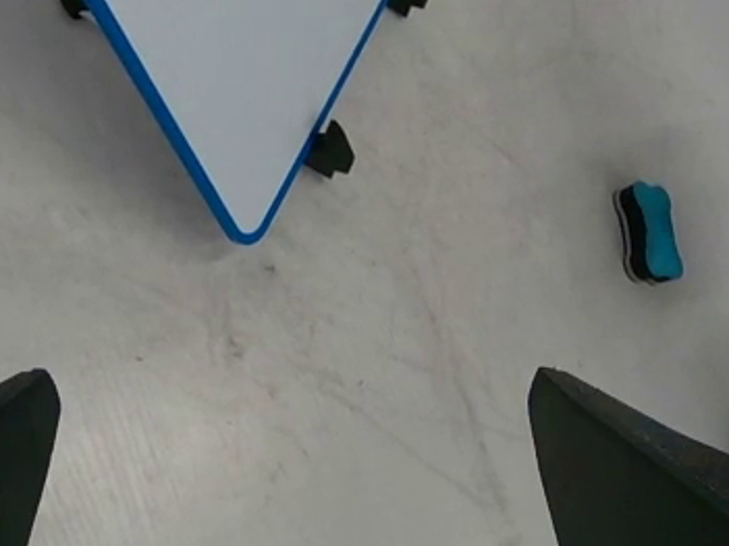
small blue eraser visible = true
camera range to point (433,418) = 0.468 metres
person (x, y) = no person in view
